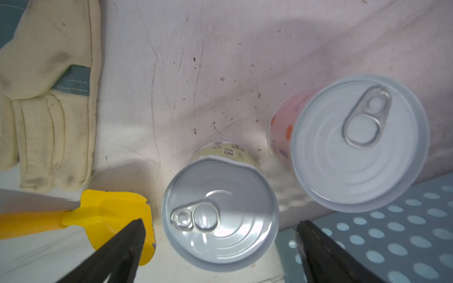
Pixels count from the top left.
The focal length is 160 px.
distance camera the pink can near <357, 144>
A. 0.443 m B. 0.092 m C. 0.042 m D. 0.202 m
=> B. 0.092 m
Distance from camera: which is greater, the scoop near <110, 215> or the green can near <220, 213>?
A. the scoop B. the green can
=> A. the scoop
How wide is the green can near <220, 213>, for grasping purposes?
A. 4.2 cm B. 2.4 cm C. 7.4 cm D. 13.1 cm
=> C. 7.4 cm
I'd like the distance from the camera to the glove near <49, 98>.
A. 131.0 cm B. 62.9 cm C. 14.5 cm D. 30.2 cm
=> C. 14.5 cm
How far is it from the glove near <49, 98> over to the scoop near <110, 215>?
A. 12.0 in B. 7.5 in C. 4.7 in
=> C. 4.7 in
